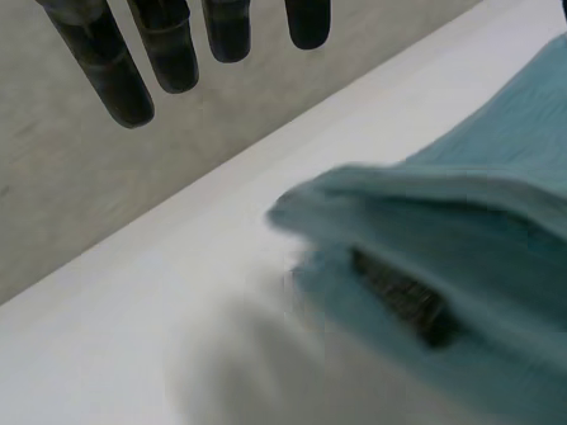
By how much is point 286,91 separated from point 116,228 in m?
0.279

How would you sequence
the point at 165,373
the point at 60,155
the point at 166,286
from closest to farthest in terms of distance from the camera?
the point at 165,373 → the point at 166,286 → the point at 60,155

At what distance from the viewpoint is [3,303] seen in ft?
1.850

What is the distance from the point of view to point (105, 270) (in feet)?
1.671

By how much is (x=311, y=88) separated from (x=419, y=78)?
154 mm

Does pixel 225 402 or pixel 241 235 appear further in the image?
pixel 241 235

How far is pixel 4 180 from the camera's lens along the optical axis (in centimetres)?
55.4

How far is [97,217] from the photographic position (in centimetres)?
59.6

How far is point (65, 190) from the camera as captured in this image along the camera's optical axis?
579 mm

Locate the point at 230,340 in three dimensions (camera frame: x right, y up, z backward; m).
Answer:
(-0.036, -0.088, -0.342)

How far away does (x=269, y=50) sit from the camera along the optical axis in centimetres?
66.0

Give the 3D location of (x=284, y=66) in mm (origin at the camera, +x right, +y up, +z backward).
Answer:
(3, 193, -670)

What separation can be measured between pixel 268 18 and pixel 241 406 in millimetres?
514

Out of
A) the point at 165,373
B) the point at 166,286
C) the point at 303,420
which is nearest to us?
the point at 303,420

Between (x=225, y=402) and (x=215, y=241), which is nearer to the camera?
(x=225, y=402)

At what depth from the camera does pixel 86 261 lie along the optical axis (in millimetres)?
556

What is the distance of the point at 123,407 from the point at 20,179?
0.335 m

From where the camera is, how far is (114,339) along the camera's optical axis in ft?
1.291

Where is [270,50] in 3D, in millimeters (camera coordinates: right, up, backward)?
(-15, 211, -661)

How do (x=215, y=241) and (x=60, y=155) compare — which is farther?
(x=60, y=155)

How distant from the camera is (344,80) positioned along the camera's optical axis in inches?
27.84

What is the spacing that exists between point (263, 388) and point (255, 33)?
1.592 ft

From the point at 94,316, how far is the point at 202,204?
16.7cm
